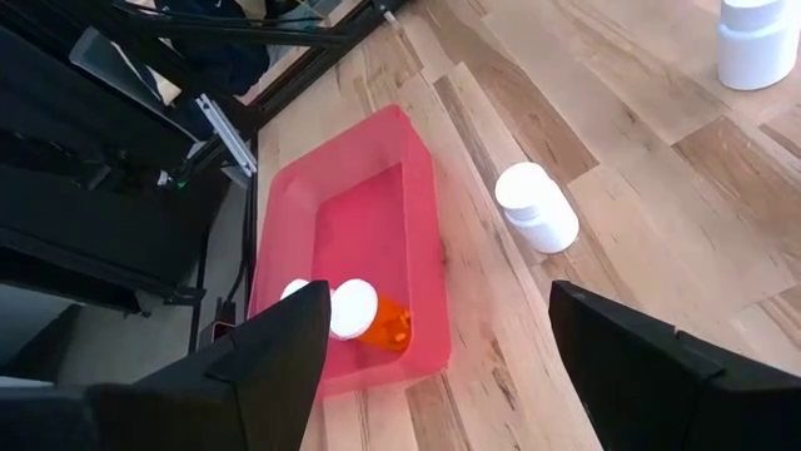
1. Would pushing the white bottle located at 530,196 toward the gripper mean moving it leftward in the camera's view?
A: yes
B: no
A
2. Sweeping sideways from the photo's centre, which direction gets you to the white bottle located at 530,196 before you hit the edge, left or right?
A: right
B: left
A
